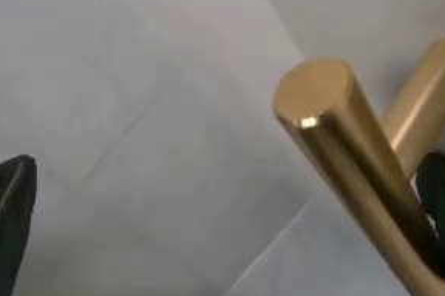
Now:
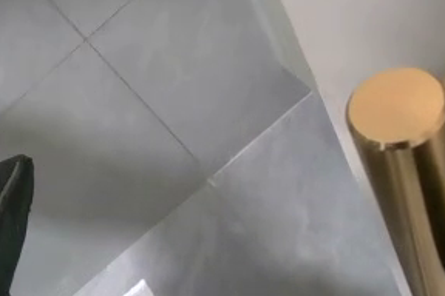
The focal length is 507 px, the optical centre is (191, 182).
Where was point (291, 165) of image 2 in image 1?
[303, 277]
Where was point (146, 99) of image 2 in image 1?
[145, 232]
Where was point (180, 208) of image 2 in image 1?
out of view
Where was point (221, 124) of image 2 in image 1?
[226, 243]
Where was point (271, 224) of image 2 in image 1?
out of view
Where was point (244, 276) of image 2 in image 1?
out of view
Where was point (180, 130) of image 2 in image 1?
[184, 256]
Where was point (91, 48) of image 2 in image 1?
[84, 194]
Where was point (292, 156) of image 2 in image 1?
[303, 267]
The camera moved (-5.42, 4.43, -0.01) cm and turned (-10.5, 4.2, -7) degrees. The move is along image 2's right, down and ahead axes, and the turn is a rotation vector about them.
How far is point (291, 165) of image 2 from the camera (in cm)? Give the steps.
In image 1: (303, 277)
Lens distortion: small
Without the rotation = (303, 277) rotated by (10.5, -4.2, 7) degrees = (256, 193)
Disparity in x = 256 - 291 = -35 px
Pixels from centre = 256 - 191 = 65 px
Depth = (focal length * move right - pixels from centre * move ahead) / disparity = (507 * (-5.42) - 65 * (-0.01)) / (-35) = (-2747.94 - (-0.65)) / (-35) = -2747.29 / (-35) = 78.5 cm
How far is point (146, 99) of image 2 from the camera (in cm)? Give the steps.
In image 1: (145, 232)
Lens distortion: small
Without the rotation = (145, 232) rotated by (10.5, -4.2, 7) degrees = (107, 131)
Disparity in x = 107 - 146 = -39 px
Pixels from centre = 107 - 191 = -84 px
Depth = (focal length * move right - pixels from centre * move ahead) / disparity = (507 * (-5.42) - (-84) * (-0.01)) / (-39) = (-2747.94 - 0.84) / (-39) = -2748.78 / (-39) = 70.5 cm
